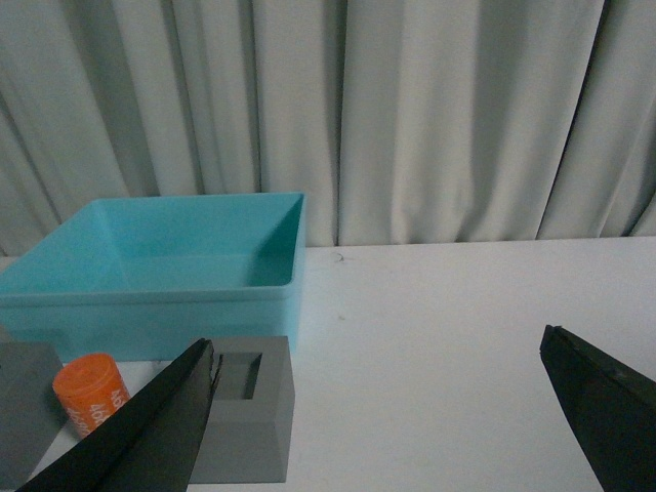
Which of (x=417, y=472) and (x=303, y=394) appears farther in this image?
(x=303, y=394)

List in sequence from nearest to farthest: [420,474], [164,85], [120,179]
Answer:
1. [420,474]
2. [164,85]
3. [120,179]

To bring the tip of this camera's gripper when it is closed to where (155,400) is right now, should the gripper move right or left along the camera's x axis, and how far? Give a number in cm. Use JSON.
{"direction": "left", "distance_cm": 4.0}

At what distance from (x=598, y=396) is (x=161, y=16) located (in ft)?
1.789

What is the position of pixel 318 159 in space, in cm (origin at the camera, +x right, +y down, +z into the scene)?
(-1.4, -12.8, 57.1)

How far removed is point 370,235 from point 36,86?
19.06 inches

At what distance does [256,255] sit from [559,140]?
1.488 feet

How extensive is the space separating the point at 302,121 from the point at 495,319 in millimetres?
350

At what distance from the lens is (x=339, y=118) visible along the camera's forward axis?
54.3 centimetres

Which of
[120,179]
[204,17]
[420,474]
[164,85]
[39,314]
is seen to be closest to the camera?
[420,474]

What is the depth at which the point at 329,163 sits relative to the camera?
57.6 cm

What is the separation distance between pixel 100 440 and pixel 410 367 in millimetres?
397

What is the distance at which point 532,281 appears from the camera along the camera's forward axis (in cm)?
55.8

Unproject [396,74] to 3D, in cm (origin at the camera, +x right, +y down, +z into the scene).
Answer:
(8.2, -21.5, 49.5)

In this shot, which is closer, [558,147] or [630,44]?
[630,44]

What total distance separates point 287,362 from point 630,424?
11.74 inches

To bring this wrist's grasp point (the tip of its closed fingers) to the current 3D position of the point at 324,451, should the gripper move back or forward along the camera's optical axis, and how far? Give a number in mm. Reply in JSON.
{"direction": "forward", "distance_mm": 254}

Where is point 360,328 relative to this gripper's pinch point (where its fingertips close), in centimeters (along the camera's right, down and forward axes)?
(3.0, 7.0, 38.6)

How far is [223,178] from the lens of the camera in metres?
0.582

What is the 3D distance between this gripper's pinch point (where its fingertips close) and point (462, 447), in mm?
313

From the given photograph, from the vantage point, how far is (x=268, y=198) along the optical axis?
0.587 meters

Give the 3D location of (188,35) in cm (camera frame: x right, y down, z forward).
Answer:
(-16.4, -25.2, 47.2)

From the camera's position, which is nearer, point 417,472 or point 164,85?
point 417,472

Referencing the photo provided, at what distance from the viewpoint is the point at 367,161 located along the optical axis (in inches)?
22.17

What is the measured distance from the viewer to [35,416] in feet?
1.126

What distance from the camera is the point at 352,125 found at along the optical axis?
53.3 cm

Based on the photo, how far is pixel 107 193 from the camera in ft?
1.955
